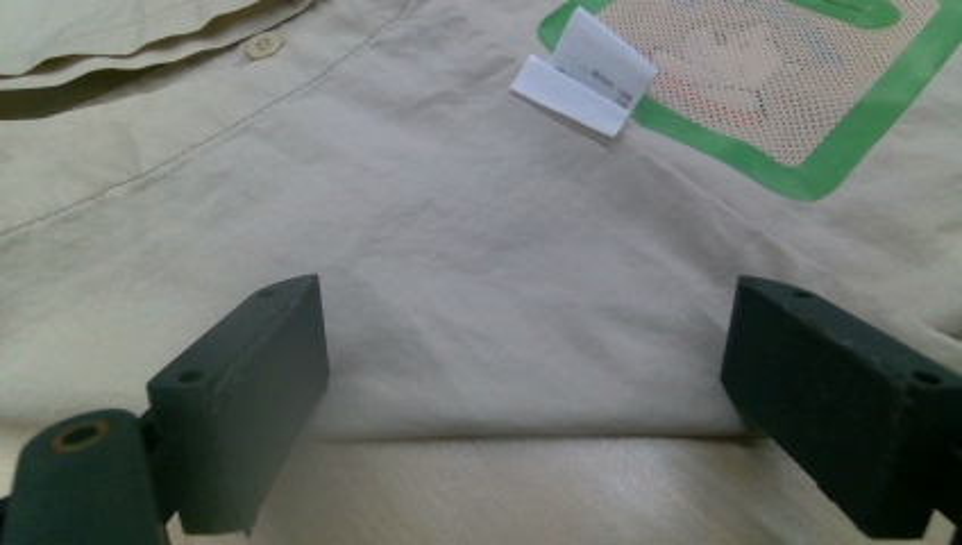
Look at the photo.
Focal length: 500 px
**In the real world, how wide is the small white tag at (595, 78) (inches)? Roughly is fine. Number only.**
1

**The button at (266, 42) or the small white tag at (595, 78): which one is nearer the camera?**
small white tag

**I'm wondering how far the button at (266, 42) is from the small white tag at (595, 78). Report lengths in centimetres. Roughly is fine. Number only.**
10

